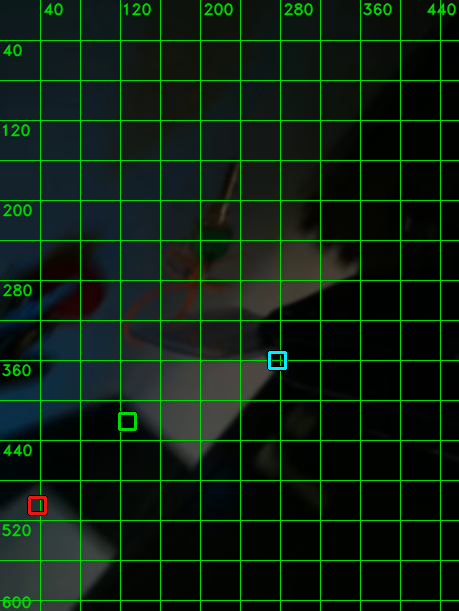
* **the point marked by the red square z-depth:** 32.4 in
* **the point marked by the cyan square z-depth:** 3.6 in
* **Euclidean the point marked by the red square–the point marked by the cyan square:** 37.2 in
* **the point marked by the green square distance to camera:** 31.6 in
